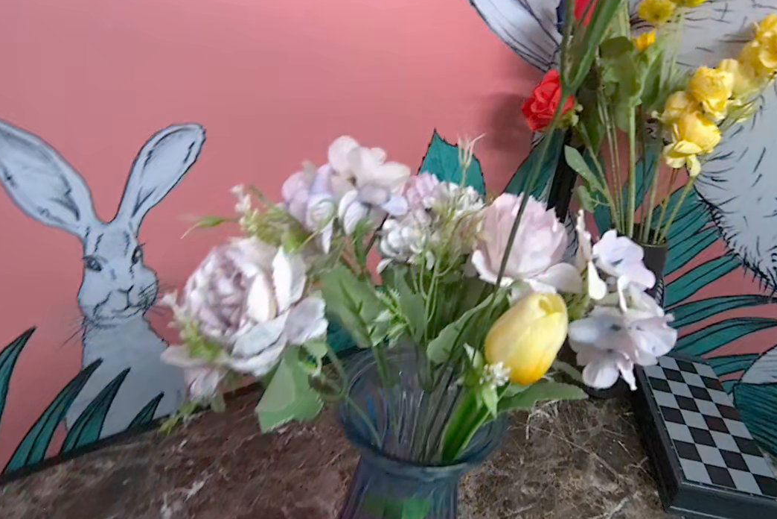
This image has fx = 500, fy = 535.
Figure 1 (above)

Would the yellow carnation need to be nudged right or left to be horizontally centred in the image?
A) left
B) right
A
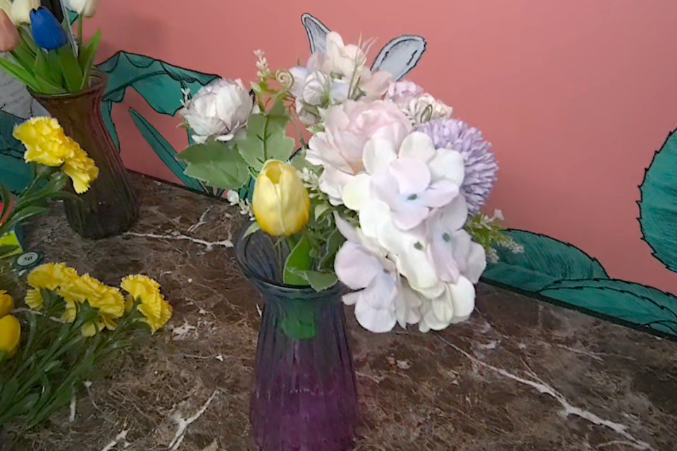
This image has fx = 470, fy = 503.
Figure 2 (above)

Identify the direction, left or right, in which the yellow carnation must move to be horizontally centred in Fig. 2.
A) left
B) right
B
